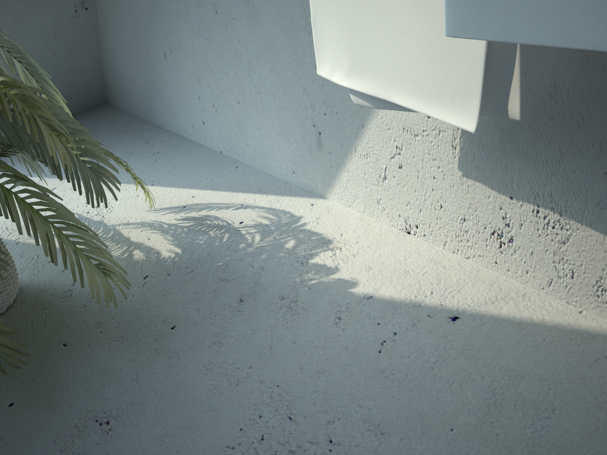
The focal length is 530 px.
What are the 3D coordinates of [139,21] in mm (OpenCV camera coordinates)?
(-679, -856, 2179)

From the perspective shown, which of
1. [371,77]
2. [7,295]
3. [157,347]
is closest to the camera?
[371,77]

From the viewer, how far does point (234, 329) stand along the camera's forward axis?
1271mm

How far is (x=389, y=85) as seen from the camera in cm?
98

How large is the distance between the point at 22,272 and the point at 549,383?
1508mm

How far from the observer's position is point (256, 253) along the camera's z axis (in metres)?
1.52

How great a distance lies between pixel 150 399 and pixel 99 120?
2056mm

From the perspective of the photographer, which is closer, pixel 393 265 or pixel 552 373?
pixel 552 373

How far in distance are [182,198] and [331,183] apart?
57 centimetres

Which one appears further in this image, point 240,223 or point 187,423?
point 240,223

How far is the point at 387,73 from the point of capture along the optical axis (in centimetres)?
97

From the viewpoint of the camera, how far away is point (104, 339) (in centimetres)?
132

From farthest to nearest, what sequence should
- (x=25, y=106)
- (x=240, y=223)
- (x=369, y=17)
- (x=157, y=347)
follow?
(x=240, y=223) > (x=157, y=347) > (x=25, y=106) > (x=369, y=17)

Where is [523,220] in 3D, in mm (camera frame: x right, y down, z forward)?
(481, -16, 1147)

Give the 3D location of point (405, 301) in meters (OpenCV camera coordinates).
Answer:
(0.24, 0.18, 1.25)

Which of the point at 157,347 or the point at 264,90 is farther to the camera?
the point at 264,90

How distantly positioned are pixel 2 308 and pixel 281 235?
0.81m

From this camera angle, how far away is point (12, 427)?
1.13 m

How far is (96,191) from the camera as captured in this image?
132cm

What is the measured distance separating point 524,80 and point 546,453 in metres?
0.67

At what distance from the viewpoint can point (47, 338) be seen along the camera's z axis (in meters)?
1.36

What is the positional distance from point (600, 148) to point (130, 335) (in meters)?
1.12

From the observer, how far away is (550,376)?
101cm
